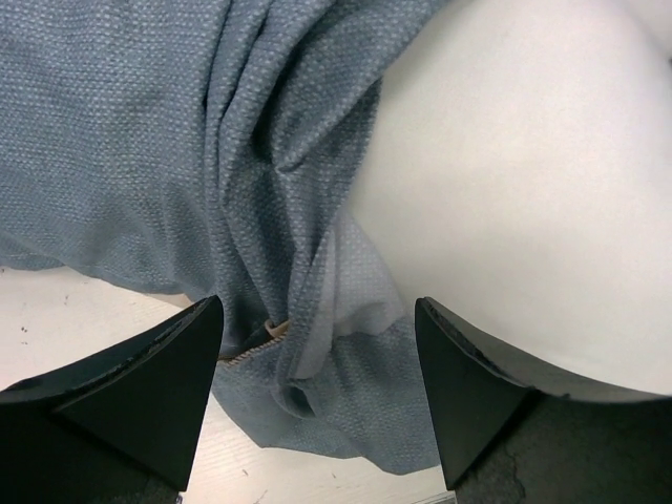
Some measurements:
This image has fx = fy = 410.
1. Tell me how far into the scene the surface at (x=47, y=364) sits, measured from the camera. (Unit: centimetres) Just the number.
33.2
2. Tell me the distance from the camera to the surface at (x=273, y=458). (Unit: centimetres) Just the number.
33.4
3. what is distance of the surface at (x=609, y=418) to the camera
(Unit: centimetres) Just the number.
4.5
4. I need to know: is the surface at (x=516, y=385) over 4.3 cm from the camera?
Yes.
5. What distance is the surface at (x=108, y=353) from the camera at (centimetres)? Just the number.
9.1
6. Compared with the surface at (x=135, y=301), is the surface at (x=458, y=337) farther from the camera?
No.
